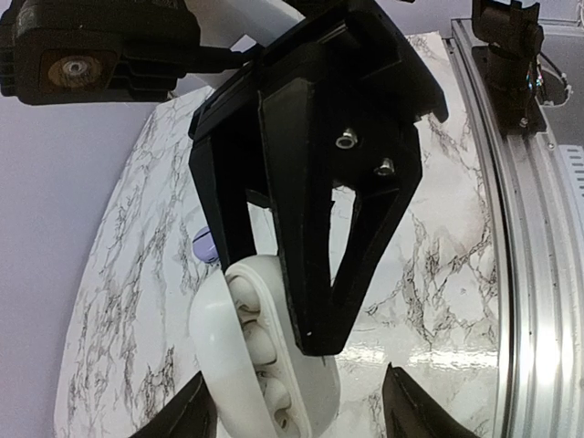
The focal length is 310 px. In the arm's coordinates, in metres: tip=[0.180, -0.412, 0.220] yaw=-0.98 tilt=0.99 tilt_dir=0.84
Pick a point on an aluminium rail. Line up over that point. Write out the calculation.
Aluminium rail: pixel (525, 274)
Going straight down, the gripper lands at: (300, 385)
Error right in the image ≈ 0.161 m
Error up in the image ≈ 0.077 m
Image right, in the arm's axes = (cos(yaw), sin(yaw)) = (cos(-0.98), sin(-0.98)) = (0.557, -0.830)
Image up, in the arm's axes = (-sin(yaw), cos(yaw)) = (0.830, 0.557)
Move = error right · image right + error up · image up = 0.161 · (0.557, -0.830) + 0.077 · (0.830, 0.557) = (0.154, -0.091) m
Goal = tip + move = (0.180, -0.412) + (0.154, -0.091) = (0.334, -0.503) m
Length of the move = √(0.154² + (-0.091)²) = 0.179 m
Lined up to begin with (within 0.02 m)? 0.179 ≥ 0.02, so no
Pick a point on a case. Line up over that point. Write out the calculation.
Case: pixel (214, 338)
Going straight down, the gripper lands at: (300, 385)
Error right in the image ≈ -0.012 m
Error up in the image ≈ 0.011 m
Image right, in the arm's axes = (cos(yaw), sin(yaw)) = (cos(-0.98), sin(-0.98)) = (0.557, -0.830)
Image up, in the arm's axes = (-sin(yaw), cos(yaw)) = (0.830, 0.557)
Move = error right · image right + error up · image up = -0.012 · (0.557, -0.830) + 0.011 · (0.830, 0.557) = (0.002, 0.016) m
Goal = tip + move = (0.180, -0.412) + (0.002, 0.016) = (0.182, -0.396) m
Length of the move = √(0.002² + 0.016²) = 0.016 m
Lined up to begin with (within 0.02 m)? 0.016 < 0.02, so yes
